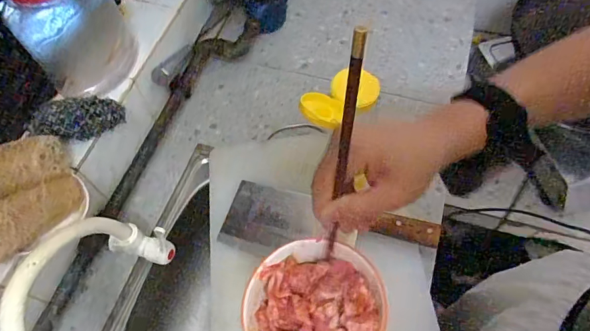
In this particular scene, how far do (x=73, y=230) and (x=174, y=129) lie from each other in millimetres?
266

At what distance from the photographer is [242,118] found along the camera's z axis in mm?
693

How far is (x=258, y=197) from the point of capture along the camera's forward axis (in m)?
0.617

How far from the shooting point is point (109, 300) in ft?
1.857

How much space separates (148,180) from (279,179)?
190mm

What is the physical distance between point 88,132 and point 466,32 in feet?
2.216

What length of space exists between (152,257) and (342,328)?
30.4cm

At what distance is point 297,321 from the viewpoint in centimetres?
33.6

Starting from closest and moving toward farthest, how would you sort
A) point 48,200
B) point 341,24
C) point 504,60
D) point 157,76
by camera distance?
1. point 48,200
2. point 157,76
3. point 341,24
4. point 504,60

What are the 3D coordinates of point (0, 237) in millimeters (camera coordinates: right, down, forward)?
(-292, 72, 418)

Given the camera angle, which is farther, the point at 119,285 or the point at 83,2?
the point at 119,285

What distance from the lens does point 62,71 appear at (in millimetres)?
531

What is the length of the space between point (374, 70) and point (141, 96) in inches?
15.66

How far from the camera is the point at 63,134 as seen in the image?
50.3 centimetres

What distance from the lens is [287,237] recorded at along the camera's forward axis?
1.920 ft

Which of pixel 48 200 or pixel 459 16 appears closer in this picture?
pixel 48 200

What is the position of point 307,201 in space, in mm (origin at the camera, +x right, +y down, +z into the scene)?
(18, 52, 605)

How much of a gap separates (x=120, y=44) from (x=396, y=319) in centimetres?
52.1

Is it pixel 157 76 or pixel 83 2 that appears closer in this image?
pixel 83 2

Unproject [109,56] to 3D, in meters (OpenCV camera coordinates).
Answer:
(-0.240, -0.141, 0.545)

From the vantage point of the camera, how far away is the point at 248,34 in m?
0.740

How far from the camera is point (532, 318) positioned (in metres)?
0.425

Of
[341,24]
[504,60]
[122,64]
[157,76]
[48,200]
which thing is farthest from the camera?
[504,60]
